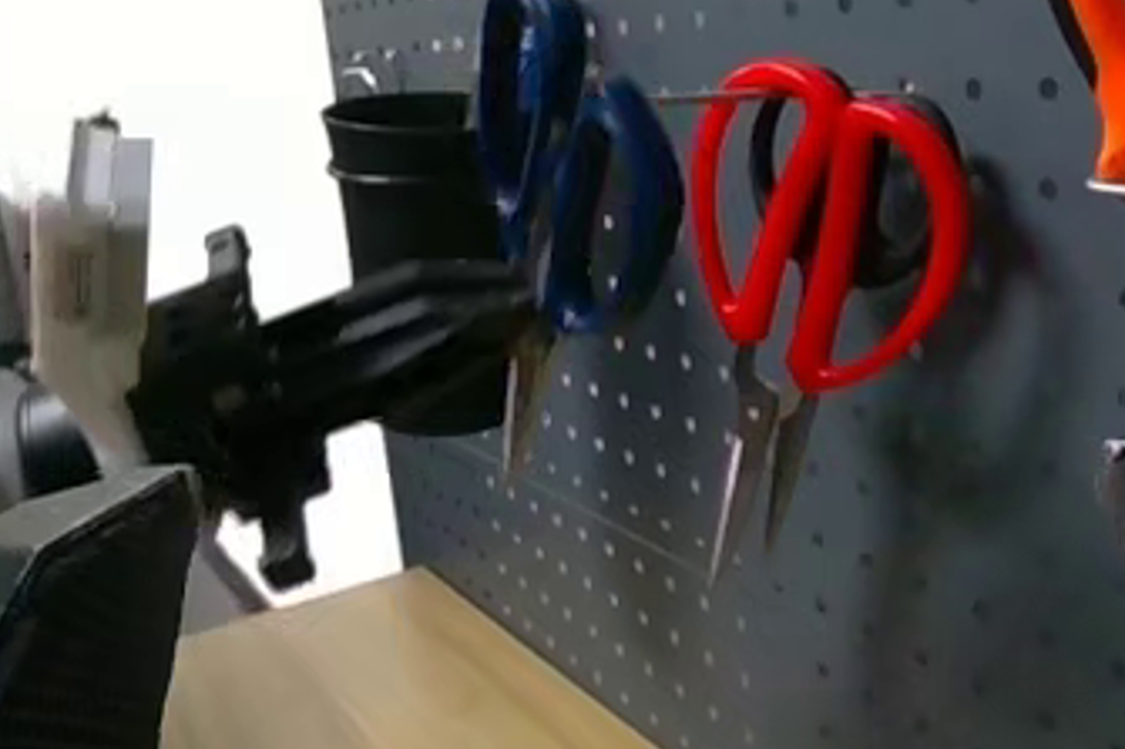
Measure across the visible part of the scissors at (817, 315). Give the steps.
Real size: about 6.2 cm
Edges: (720, 319), (941, 311)
Apparent size = sqrt((941 - 720)^2 + (319 - 311)^2) = 221 px
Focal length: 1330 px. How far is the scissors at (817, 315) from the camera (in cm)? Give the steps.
Depth = focal length * real size / apparent size = 1330 * 6.2 / 221 = 37.3 cm
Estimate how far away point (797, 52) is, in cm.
38.2
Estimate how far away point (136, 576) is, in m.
0.088
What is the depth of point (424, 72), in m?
0.630
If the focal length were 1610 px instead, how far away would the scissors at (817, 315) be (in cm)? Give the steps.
Depth = focal length * real size / apparent size = 1610 * 6.2 / 221 = 45.2 cm
